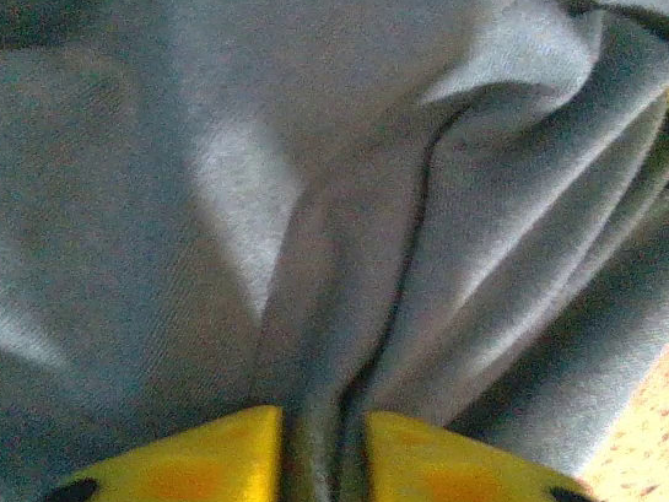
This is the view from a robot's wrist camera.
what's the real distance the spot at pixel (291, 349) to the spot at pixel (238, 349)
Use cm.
1.0 cm
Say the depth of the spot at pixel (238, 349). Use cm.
8.3 cm
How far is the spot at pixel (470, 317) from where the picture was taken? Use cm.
9.3 cm
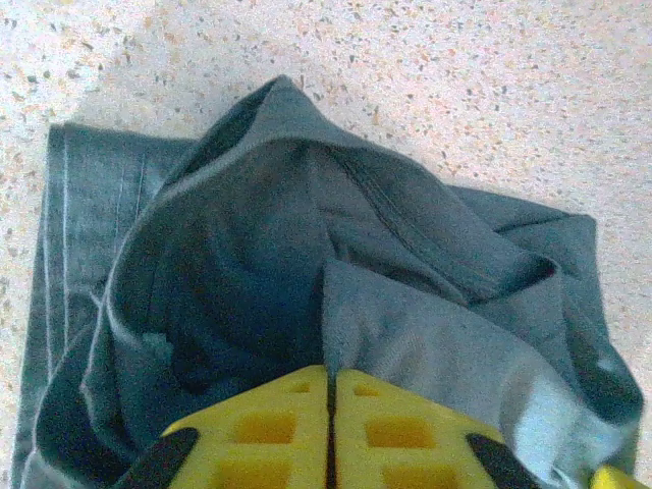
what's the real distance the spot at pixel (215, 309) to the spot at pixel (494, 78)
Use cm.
19.5 cm
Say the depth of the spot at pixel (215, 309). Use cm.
13.8 cm
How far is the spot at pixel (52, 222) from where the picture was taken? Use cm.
13.2 cm
